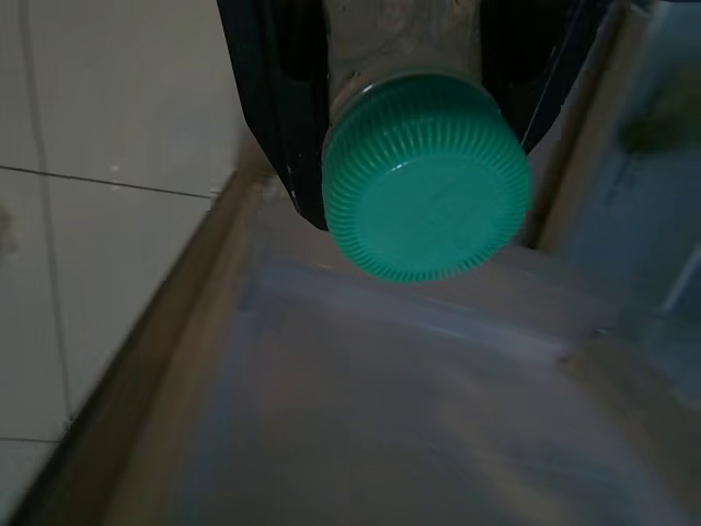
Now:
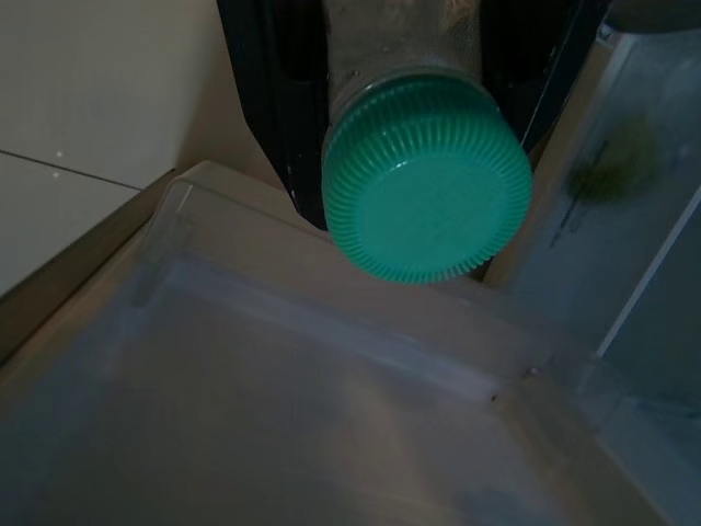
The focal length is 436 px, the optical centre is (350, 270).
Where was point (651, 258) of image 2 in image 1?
out of view
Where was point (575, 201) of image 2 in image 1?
[629, 155]
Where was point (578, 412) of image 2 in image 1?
[650, 366]
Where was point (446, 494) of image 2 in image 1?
[530, 449]
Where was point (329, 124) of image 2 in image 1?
on the gripper
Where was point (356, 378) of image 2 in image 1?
[431, 349]
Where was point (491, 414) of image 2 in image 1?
[561, 374]
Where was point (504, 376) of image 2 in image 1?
[570, 337]
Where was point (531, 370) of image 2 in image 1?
[598, 329]
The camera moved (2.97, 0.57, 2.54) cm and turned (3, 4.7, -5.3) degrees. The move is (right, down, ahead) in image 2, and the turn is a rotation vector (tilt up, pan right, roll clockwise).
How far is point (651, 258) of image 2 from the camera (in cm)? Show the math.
Match in image 1: out of view, so can't triangulate
Depth ~ 50.4 cm
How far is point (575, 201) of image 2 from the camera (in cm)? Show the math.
Match in image 1: (629, 155)
Lens distortion: small
With the camera's turn undone = (629, 155) rotated by (-3, -4.7, 5.3) degrees = (586, 207)
Shift in x = 586 - 575 = 11 px
Pixels from centre = 586 - 350 = 236 px
Depth = (focal length * move right - pixels from centre * move ahead) / shift = (436 * 2.97 - 236 * 2.54) / 11 = (1294.92 - 599.44) / 11 = 695.48 / 11 = 63.2 cm
